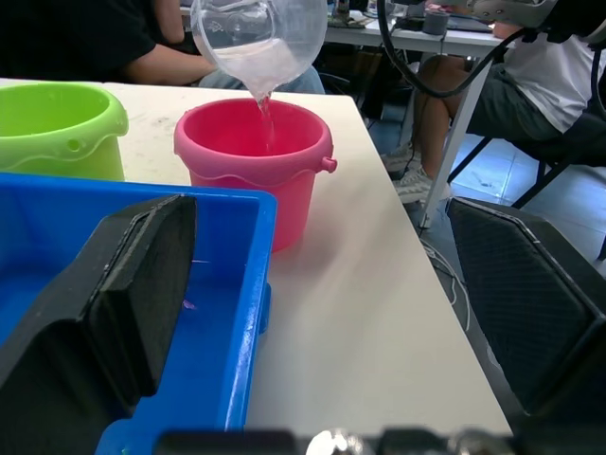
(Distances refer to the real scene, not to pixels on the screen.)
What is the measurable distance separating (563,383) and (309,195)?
0.799ft

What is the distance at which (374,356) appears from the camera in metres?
0.247

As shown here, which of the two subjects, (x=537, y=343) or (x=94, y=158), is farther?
(x=94, y=158)

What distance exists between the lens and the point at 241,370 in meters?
0.141

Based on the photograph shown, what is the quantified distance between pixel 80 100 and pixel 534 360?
37.6 cm

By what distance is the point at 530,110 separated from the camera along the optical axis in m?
1.215

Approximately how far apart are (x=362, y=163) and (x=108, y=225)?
40.7cm

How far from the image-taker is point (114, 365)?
62mm

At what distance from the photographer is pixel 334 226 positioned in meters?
0.355

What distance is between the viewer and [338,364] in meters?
0.240

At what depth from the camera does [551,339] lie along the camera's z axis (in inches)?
2.49

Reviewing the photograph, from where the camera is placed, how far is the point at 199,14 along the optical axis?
263 mm

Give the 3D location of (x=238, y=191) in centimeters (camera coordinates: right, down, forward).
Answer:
(-3.9, -2.2, 23.4)

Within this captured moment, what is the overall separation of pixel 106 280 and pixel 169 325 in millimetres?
21

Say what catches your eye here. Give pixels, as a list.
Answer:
- person (559,66)
- cup (258,39)

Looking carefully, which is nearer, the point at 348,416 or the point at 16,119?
the point at 348,416

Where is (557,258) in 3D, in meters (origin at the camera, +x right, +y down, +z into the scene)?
(0.046, 0.006, 0.065)

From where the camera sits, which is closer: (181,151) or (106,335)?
(106,335)
